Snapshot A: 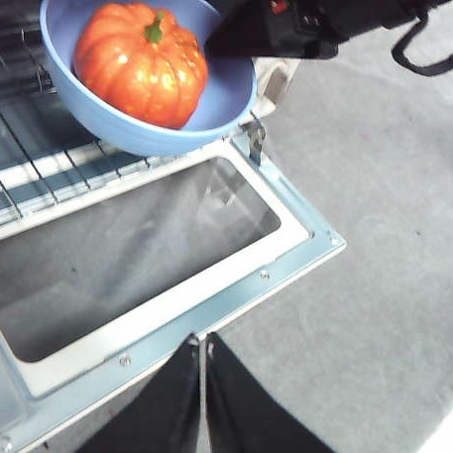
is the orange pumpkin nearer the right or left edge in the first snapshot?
Left
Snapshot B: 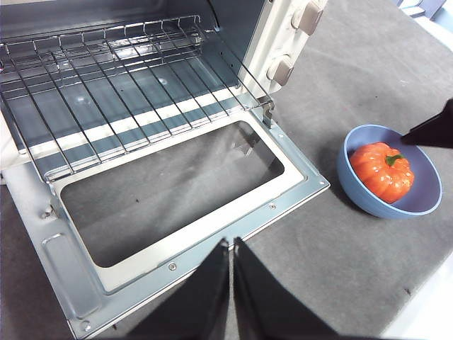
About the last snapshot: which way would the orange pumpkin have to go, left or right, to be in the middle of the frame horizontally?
Left
